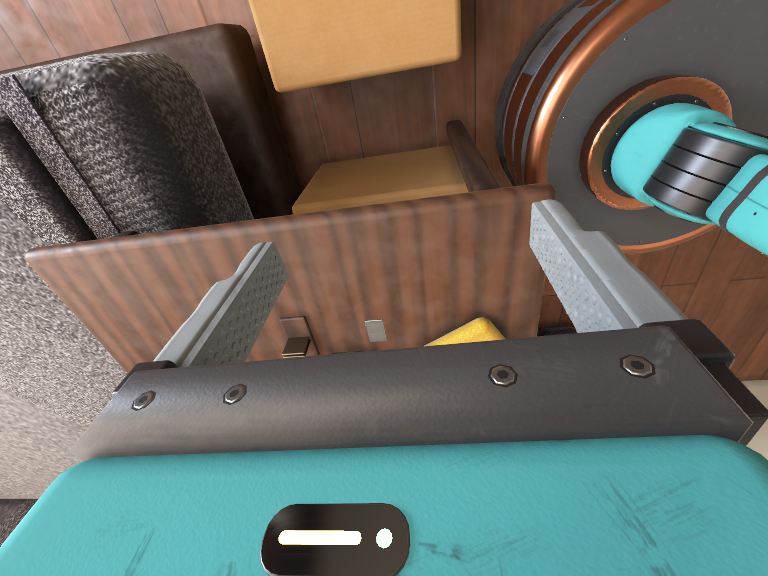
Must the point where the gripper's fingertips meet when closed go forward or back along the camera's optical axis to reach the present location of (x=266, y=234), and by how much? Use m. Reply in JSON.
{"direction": "forward", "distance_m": 0.386}

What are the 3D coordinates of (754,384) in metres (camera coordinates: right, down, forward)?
(1.892, 0.493, 1.739)

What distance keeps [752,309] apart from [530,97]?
1.561 metres

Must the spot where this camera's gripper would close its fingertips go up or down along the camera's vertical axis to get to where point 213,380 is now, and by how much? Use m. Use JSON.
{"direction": "down", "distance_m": 0.039}

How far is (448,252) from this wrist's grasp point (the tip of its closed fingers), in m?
0.398

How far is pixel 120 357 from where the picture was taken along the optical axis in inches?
29.17

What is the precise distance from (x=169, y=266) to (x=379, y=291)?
36.4cm

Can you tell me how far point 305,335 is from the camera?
65.4 cm

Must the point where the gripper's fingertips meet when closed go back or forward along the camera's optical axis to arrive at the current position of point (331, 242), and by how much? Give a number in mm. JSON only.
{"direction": "forward", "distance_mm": 387}

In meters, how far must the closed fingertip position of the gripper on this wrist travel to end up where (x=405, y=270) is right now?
0.411

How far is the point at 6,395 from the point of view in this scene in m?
1.078

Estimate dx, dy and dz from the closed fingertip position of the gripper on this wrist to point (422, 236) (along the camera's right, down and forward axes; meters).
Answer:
(0.053, -0.059, 0.371)

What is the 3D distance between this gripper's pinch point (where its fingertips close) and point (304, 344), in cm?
52.5

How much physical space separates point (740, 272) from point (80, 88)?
7.079 ft

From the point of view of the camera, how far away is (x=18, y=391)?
1.060 meters

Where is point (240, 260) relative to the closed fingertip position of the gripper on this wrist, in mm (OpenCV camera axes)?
(-247, -26, 419)

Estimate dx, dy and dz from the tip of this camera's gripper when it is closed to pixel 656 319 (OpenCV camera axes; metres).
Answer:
(0.055, 0.027, -0.075)

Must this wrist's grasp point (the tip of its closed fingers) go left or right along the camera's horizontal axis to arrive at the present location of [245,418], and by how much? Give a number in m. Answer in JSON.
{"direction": "left", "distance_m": 0.031}

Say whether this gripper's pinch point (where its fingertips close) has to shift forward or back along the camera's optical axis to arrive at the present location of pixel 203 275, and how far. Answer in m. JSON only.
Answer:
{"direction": "forward", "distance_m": 0.442}

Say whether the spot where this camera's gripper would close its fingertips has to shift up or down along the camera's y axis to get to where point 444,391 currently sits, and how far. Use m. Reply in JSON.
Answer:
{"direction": "down", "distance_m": 0.038}
